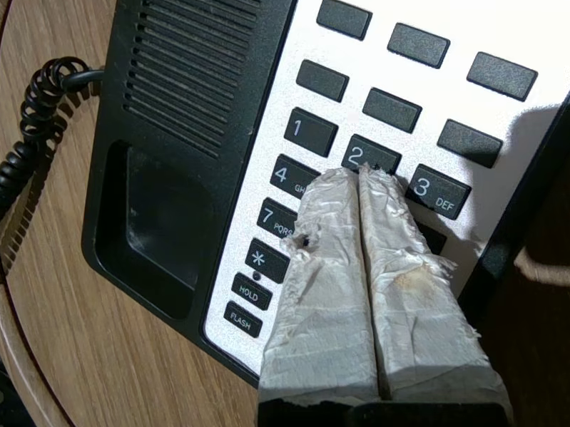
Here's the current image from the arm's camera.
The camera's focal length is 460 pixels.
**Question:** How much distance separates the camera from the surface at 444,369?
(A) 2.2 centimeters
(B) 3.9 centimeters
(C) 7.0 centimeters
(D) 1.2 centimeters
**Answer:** C

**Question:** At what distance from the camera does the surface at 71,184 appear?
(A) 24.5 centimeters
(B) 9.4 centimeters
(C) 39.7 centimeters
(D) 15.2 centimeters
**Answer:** A

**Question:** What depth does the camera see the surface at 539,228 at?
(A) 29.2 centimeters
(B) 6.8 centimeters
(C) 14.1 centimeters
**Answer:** C

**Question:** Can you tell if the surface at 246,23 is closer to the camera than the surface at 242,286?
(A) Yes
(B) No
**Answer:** A

